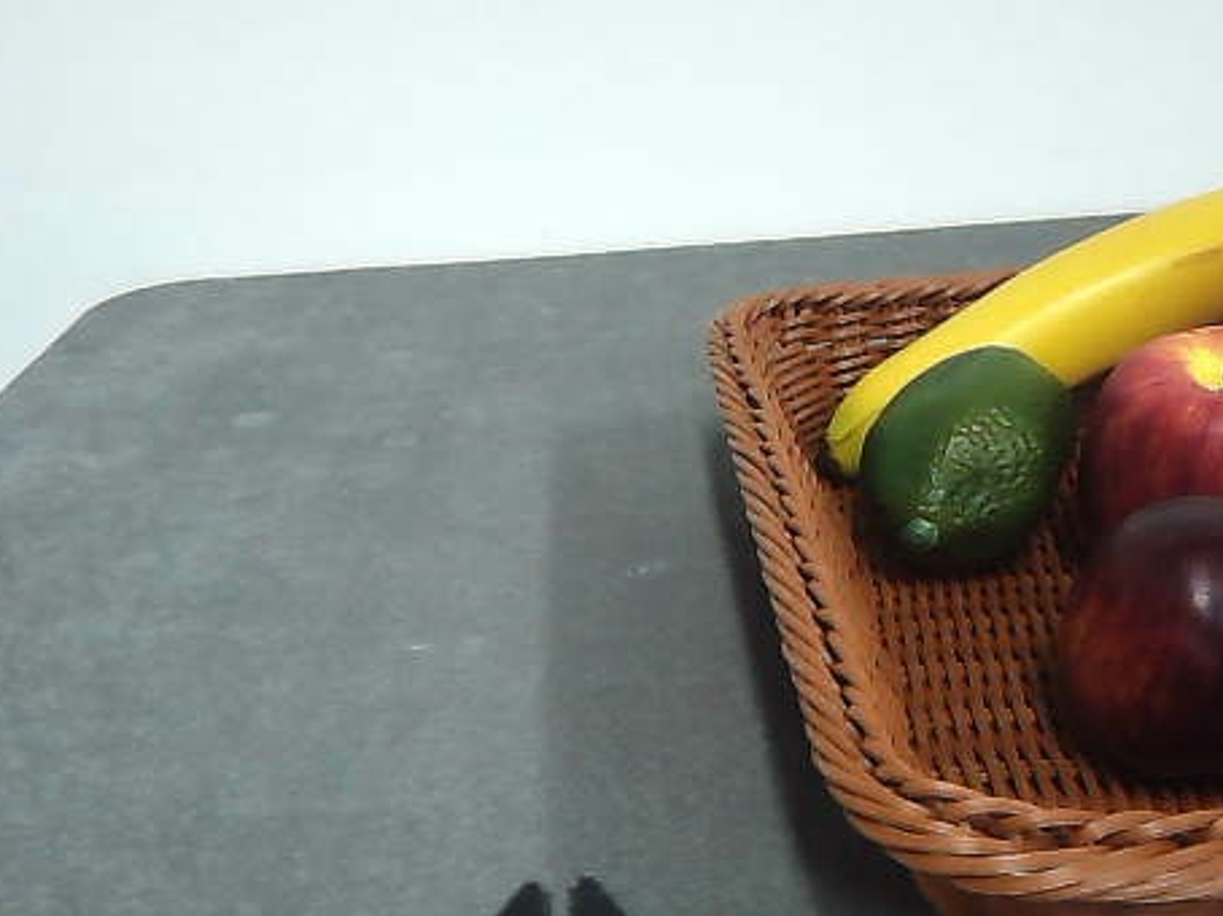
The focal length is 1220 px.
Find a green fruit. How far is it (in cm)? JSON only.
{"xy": [968, 448], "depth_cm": 33.9}
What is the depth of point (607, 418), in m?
0.508
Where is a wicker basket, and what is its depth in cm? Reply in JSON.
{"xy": [1070, 871], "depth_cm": 20.4}
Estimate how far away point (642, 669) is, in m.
0.356
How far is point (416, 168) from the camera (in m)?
0.677
